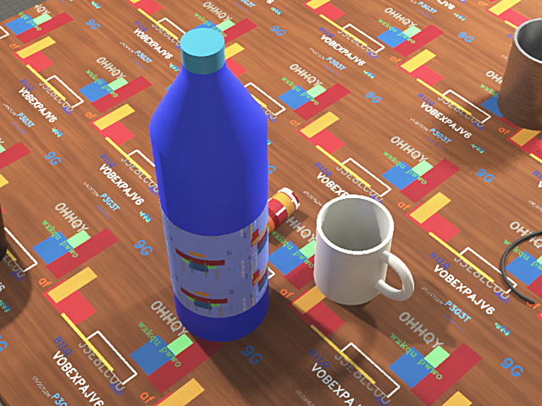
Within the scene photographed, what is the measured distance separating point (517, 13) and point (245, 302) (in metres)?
0.586

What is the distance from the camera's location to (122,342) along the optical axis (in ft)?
2.632

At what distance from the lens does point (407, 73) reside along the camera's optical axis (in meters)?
1.044

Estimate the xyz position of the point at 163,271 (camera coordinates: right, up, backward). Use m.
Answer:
(-0.104, -0.066, -0.855)

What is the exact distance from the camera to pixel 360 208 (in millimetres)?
822

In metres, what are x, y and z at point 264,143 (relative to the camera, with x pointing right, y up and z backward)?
(-0.005, 0.044, -0.650)

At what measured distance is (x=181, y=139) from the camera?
622 millimetres

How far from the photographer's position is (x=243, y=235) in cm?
69.6

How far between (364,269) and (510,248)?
0.173 metres

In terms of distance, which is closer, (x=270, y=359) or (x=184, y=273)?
(x=184, y=273)

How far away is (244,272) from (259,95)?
1.114 feet

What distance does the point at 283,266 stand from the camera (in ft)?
2.816

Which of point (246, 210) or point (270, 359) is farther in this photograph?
point (270, 359)

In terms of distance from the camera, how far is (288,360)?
789mm

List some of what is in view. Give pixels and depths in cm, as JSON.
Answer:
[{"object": "bottle", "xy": [213, 193], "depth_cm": 64.7}]

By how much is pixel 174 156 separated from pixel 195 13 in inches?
21.03

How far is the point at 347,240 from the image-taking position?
860 millimetres

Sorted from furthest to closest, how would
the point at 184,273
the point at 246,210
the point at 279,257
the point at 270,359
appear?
1. the point at 279,257
2. the point at 270,359
3. the point at 184,273
4. the point at 246,210
